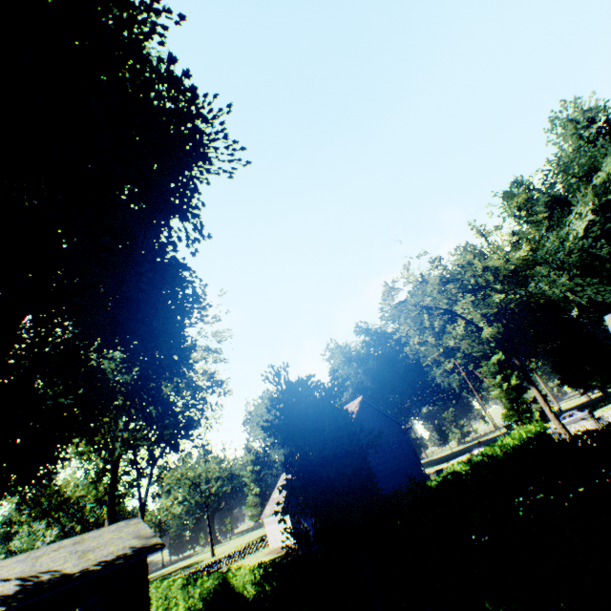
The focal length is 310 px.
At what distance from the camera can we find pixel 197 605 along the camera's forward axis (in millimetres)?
21422

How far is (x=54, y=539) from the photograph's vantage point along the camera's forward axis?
203 ft

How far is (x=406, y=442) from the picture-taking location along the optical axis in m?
36.2

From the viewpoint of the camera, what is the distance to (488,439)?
255 feet

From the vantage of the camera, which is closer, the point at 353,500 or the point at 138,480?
the point at 353,500

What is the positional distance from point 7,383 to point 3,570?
9.68 m

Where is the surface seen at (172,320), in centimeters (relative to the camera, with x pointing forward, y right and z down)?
(1664, -725, 81)

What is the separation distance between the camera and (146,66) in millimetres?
7203

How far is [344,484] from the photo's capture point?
9.82 metres

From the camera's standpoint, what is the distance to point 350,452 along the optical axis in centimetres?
1084

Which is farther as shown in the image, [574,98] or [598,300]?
[598,300]

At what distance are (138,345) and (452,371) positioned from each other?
69.4 meters

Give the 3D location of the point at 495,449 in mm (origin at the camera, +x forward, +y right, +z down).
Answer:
(23250, 14422, 10935)

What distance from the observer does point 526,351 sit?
223 feet

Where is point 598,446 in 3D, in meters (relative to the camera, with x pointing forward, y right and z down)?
(6.49, 6.21, 2.99)

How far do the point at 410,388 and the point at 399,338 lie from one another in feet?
39.9

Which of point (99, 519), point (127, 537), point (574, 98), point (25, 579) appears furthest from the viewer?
point (99, 519)

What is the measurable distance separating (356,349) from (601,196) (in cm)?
4884

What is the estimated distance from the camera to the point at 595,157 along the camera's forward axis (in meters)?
42.5

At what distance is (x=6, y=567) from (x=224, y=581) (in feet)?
37.3

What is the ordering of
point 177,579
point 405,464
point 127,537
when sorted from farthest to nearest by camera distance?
point 405,464 → point 177,579 → point 127,537

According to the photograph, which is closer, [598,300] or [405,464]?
[405,464]

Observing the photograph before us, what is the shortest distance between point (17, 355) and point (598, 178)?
6705cm
